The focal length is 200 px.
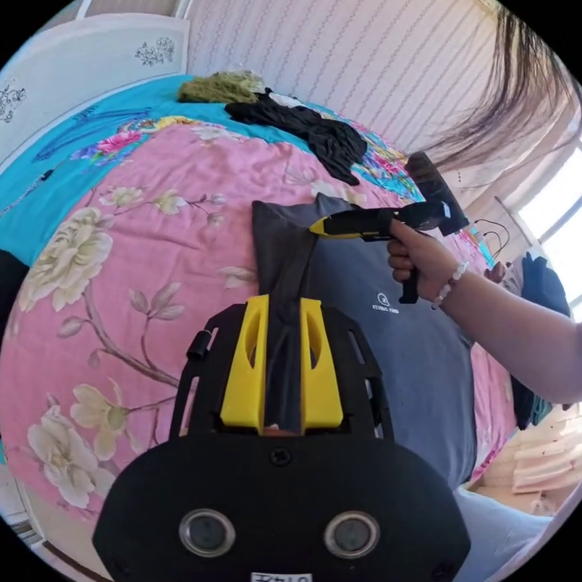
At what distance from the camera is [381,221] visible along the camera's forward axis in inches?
8.72

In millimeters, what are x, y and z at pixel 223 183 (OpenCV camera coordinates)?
(-120, -192, 323)

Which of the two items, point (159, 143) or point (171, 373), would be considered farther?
point (159, 143)

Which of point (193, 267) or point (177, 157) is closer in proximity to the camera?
point (193, 267)

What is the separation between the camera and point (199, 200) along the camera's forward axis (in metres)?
0.291

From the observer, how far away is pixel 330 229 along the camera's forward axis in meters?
0.260

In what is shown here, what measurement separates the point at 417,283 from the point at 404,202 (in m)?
0.598

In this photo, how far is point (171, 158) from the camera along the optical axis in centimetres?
32.9

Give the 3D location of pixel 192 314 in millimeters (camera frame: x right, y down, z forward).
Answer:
(-107, 25, 206)

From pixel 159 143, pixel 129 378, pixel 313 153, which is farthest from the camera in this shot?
pixel 313 153

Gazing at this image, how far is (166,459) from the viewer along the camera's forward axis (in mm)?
39

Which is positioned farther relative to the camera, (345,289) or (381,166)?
(381,166)

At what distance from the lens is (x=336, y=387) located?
0.070 meters

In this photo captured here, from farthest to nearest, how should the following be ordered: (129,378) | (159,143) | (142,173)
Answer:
1. (159,143)
2. (142,173)
3. (129,378)

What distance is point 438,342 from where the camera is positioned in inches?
13.19

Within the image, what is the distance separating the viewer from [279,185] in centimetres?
37.7

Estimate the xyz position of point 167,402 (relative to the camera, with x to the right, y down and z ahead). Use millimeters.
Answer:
(-118, 105, 155)

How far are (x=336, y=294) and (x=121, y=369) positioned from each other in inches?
11.23

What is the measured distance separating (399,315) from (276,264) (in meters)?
0.230

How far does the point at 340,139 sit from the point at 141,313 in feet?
2.794

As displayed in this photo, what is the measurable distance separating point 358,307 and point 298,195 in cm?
24.6

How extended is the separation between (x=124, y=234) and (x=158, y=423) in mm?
248

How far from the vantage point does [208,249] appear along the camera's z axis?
258mm
